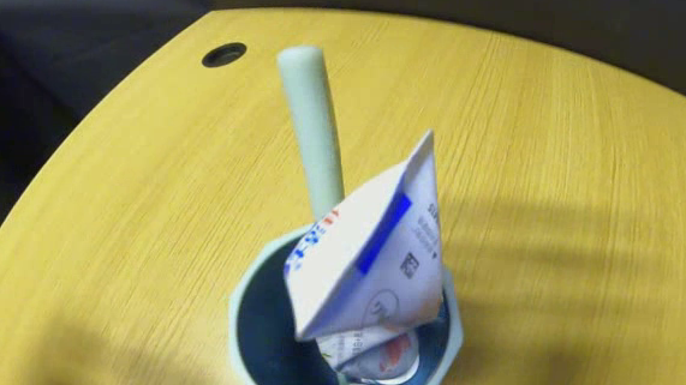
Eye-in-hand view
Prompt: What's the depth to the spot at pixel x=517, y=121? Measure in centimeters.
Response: Depth: 34.4cm.

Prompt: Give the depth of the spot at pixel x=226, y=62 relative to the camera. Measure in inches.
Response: It's about 18.2in away.

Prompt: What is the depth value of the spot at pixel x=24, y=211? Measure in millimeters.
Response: That's 396mm.

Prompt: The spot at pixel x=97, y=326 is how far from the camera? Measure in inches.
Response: About 11.2in from the camera.

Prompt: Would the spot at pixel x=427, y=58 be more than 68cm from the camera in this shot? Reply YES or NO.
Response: NO.

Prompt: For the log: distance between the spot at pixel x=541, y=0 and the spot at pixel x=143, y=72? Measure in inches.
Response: Roughly 20.8in in a straight line.

